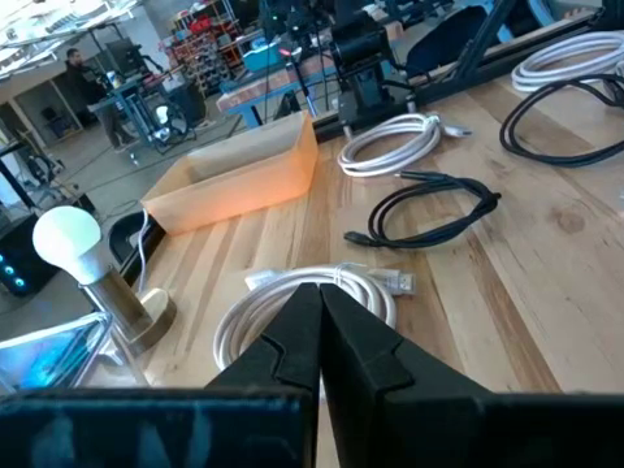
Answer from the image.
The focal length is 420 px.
Input: tool tip to the white coil at [254, 312], in tool frame
(Unit: inches) No need to be exact. Write numbers in words.
Output: left one inch, then down five inches, then forward nine inches
